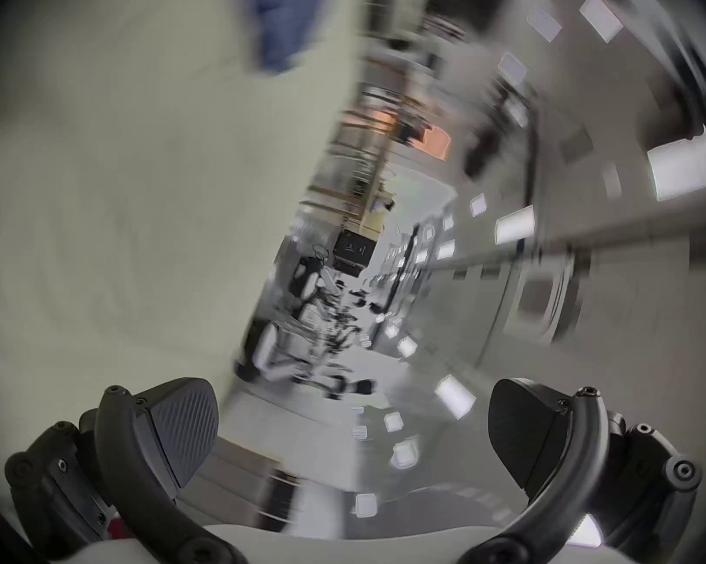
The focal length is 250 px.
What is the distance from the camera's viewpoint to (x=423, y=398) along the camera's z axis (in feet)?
19.375

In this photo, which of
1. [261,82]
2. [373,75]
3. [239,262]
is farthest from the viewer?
[373,75]

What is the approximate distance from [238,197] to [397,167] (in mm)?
7088

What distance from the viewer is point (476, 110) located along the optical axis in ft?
19.477

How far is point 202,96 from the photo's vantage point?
251mm

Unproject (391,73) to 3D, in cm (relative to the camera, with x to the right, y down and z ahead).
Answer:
(40.5, -219.8, 196.1)

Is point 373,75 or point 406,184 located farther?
point 406,184

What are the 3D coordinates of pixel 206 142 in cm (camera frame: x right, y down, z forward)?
(-24.6, -22.8, 32.0)

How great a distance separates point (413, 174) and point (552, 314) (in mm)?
5650

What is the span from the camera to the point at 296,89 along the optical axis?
0.513 meters

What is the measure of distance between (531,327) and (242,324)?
3313mm

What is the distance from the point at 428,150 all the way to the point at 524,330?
6019 millimetres

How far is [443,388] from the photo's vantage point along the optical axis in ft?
14.450

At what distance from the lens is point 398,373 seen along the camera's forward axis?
5957mm

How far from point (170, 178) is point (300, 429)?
3218 mm

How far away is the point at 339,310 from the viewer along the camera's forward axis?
3.893 meters

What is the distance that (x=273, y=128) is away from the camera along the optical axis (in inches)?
20.25

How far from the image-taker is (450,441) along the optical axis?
5404 millimetres

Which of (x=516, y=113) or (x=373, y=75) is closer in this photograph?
(x=373, y=75)

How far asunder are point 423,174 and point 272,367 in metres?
6.429

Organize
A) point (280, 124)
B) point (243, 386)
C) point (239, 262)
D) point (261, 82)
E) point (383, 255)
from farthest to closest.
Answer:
1. point (383, 255)
2. point (243, 386)
3. point (239, 262)
4. point (280, 124)
5. point (261, 82)

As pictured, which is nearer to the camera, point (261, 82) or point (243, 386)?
point (261, 82)

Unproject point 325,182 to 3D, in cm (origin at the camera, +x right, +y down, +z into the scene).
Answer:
(-42.6, -153.0, 357.2)
